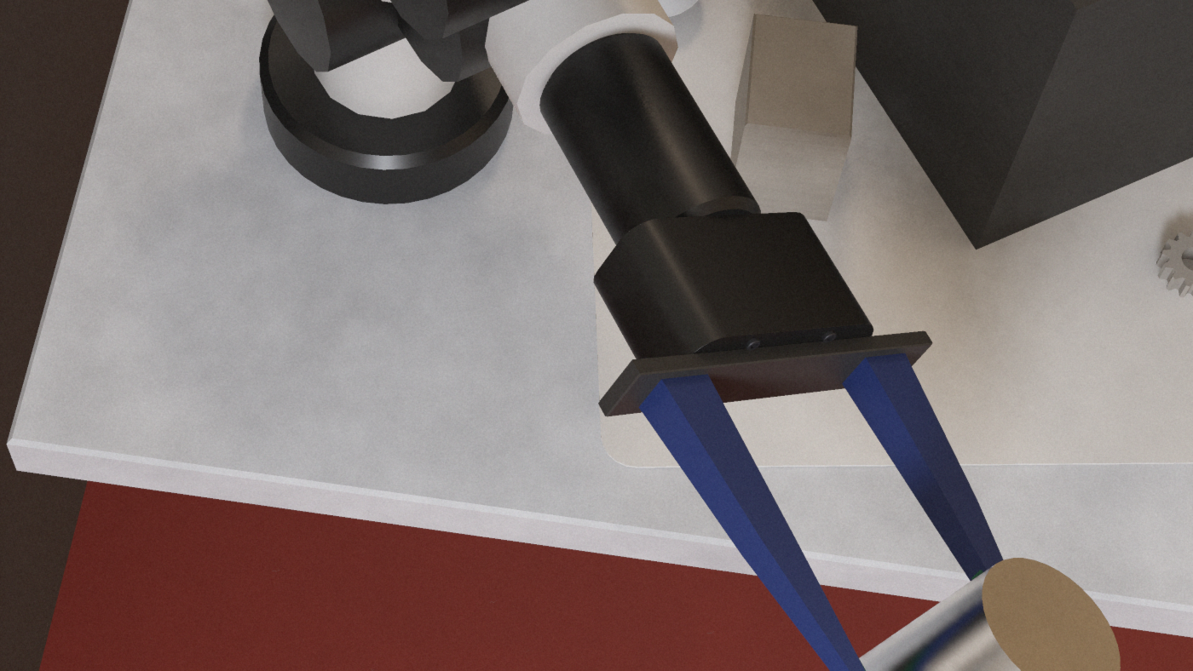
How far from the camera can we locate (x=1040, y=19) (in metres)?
0.828

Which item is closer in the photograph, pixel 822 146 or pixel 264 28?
pixel 822 146

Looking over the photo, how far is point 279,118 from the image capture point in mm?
924

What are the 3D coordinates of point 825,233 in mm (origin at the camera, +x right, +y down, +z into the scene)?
(96, -43, 950)

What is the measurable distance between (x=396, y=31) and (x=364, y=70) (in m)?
0.047

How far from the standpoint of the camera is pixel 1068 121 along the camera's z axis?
882 millimetres

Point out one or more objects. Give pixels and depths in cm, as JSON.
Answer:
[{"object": "block", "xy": [795, 113], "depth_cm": 89.9}]

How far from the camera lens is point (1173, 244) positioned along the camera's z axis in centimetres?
94.7

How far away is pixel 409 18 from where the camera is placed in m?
0.726

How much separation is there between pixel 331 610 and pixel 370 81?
782mm

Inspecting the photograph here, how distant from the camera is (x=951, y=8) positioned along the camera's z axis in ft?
2.914

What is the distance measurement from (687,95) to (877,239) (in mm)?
207

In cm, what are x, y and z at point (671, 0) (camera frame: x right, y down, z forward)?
(3.2, -14.4, 97.1)

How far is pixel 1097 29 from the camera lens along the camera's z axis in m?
0.824

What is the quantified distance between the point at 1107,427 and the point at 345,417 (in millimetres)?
306

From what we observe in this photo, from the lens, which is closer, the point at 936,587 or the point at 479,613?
the point at 936,587

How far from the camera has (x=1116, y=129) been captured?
912mm

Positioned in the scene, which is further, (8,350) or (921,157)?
(8,350)
